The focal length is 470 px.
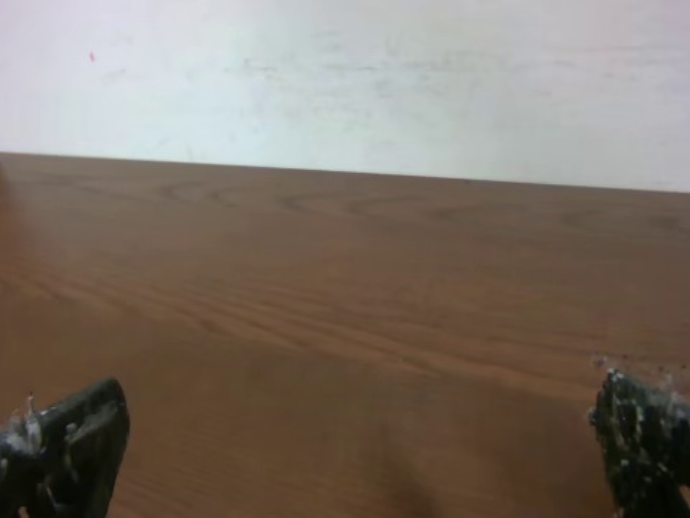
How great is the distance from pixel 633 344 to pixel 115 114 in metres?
0.78

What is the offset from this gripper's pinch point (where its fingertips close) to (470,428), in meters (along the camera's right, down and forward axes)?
(0.076, 0.069, 0.188)

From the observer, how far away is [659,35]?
0.45 m

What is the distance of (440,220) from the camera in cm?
50.6

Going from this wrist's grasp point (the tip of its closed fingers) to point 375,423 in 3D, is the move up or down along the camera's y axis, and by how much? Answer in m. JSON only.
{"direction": "down", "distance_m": 0.069}

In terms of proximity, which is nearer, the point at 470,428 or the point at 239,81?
the point at 470,428

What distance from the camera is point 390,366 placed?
0.33 meters

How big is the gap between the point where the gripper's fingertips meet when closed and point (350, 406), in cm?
22.0

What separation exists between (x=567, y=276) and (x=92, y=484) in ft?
1.30

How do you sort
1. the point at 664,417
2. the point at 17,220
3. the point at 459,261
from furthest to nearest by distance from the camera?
the point at 17,220, the point at 459,261, the point at 664,417

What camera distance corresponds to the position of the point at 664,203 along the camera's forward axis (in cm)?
49.5

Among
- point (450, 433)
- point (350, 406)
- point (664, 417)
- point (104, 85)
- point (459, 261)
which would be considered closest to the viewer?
point (664, 417)

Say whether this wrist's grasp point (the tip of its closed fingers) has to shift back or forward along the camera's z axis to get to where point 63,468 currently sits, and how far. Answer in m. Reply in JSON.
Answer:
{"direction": "back", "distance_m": 0.019}

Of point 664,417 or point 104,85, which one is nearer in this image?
point 664,417

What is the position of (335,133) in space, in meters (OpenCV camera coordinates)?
(-0.012, -0.170, 0.630)

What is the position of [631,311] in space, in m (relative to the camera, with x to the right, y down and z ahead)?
(0.223, 0.041, 0.356)

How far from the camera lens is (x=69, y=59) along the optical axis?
2.402 ft

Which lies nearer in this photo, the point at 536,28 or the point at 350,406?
the point at 350,406

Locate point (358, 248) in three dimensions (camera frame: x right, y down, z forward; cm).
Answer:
(1.4, -1.1, 47.5)

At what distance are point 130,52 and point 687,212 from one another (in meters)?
0.75

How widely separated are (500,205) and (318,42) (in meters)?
0.30

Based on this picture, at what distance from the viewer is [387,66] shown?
1.847 feet

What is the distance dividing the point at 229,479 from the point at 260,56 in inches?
20.63

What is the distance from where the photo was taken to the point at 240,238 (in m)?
0.52

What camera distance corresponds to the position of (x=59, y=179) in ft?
2.41

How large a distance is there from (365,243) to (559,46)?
29.6 centimetres

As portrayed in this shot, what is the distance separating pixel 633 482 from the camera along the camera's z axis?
3.27 inches
